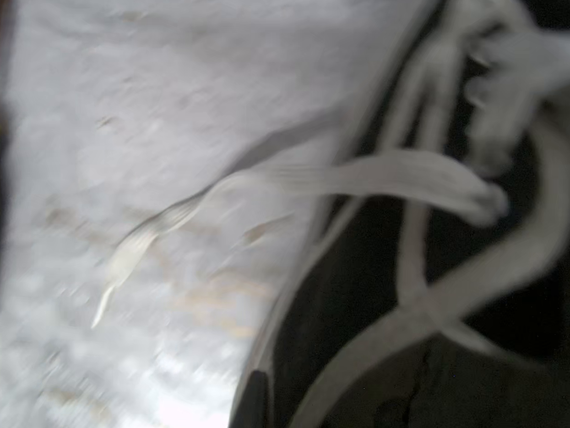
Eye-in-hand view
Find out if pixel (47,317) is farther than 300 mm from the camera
No
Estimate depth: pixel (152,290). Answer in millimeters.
~141 mm
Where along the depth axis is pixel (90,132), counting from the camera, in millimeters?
~143 mm
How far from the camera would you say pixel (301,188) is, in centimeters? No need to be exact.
~13 cm
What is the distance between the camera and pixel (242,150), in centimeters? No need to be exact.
~14 cm
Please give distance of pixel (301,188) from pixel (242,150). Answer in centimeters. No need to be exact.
~3 cm
